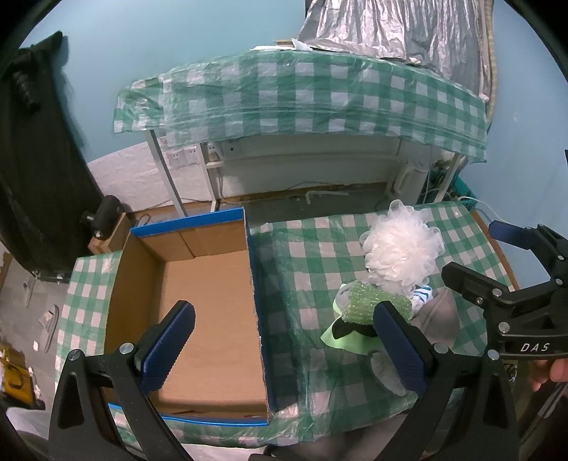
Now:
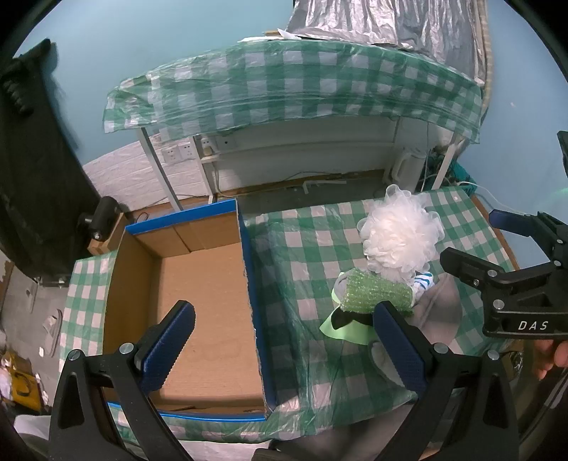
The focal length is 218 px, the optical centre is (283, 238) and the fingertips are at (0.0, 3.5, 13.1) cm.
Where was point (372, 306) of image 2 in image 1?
[372, 315]
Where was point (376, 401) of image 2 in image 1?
[374, 409]
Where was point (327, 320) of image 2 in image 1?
[328, 330]
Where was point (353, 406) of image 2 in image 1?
[351, 414]
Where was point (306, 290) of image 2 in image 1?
[309, 300]
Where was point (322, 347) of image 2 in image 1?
[322, 356]
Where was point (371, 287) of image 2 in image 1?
[372, 299]
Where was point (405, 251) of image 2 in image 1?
[406, 265]
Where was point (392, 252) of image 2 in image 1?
[394, 265]
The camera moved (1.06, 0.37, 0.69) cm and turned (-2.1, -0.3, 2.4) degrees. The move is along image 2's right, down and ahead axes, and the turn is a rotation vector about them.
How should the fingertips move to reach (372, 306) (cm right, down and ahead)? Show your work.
Match in image 1: (372, 315)
Lens distortion: too large to triangulate
Depth by eye ≈ 27.0 cm
Right of the camera ≈ 12.2 cm
Down from the camera ≈ 9.3 cm
Offset = (right, down, depth) - fingertips = (12.2, 9.3, 27.0) - (0.0, 3.5, 13.1) = (12.2, 5.8, 13.9) cm
Between the fingers? no
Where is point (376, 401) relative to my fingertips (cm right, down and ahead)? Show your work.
Match in image 1: (374, 409)
Lens distortion: too large to triangulate
Depth by eye ≈ 22.6 cm
Right of the camera ≈ 13.4 cm
Down from the camera ≈ 23.5 cm
Offset = (right, down, depth) - fingertips = (13.4, 23.5, 22.6) - (0.0, 3.5, 13.1) = (13.4, 20.0, 9.5) cm
Between the fingers? no
